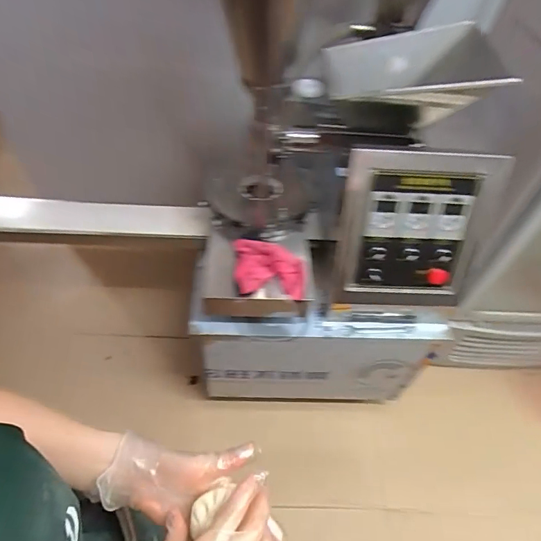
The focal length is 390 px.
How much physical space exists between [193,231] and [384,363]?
2.278ft

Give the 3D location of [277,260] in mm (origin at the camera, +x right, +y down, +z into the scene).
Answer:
(18, -24, 950)

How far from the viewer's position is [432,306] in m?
1.02

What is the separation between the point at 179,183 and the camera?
1.96 metres

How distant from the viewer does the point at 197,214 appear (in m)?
1.21

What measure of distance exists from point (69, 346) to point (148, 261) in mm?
467

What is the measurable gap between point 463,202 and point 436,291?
0.764ft

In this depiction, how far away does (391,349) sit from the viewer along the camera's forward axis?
1.11m

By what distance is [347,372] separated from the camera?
4.038ft

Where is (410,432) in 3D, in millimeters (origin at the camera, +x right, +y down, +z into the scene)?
(499, 578, 1402)

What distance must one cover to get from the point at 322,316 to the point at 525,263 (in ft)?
2.08

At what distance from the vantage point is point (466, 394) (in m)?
1.45

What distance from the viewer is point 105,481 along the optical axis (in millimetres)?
391

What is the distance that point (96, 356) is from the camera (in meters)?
1.55

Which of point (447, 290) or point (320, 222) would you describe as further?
point (320, 222)

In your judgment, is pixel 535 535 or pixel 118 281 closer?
pixel 535 535

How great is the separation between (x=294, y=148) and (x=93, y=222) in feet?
2.33

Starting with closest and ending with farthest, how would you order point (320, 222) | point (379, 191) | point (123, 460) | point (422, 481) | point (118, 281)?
point (123, 460)
point (379, 191)
point (320, 222)
point (422, 481)
point (118, 281)

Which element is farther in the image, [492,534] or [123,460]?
[492,534]

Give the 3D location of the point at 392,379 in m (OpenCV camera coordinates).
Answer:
(0.396, 0.353, 1.278)

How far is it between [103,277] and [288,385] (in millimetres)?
998

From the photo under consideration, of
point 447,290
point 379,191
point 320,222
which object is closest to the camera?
point 379,191

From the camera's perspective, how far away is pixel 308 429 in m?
1.41
